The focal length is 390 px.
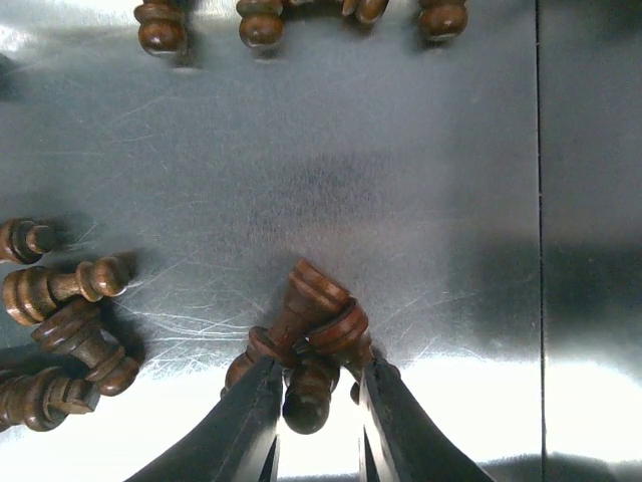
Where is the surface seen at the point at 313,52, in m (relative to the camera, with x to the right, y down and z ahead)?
(-0.002, -0.049, 0.104)

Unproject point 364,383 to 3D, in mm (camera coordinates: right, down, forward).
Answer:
(10, 32, 86)

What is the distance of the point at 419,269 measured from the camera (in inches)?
4.33

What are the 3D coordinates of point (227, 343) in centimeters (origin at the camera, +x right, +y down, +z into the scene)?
(-2.7, 3.0, 11.4)

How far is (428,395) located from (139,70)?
4.80 inches

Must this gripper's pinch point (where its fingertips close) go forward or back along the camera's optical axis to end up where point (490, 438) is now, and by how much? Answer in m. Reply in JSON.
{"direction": "forward", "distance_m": 0.020}

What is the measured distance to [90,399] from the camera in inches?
4.16

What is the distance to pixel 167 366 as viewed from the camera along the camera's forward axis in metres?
0.12

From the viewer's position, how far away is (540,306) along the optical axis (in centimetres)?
11.0

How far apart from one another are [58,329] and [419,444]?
0.305ft

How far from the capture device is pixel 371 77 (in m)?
0.10

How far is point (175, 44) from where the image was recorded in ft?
0.31

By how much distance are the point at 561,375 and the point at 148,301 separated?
0.390 ft

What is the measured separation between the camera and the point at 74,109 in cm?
10.7

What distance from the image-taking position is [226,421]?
2.36 inches

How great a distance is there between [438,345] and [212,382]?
0.220ft

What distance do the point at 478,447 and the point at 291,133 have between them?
0.11 meters

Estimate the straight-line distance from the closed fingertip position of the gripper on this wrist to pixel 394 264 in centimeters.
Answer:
3.5

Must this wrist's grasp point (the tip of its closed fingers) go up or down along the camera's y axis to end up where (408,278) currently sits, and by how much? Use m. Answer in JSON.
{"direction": "up", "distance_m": 0.022}

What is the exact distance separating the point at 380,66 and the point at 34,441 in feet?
0.49

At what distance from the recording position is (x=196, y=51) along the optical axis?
0.343ft

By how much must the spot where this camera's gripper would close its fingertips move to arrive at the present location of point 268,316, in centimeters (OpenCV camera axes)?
(-1.6, -1.0, 1.7)
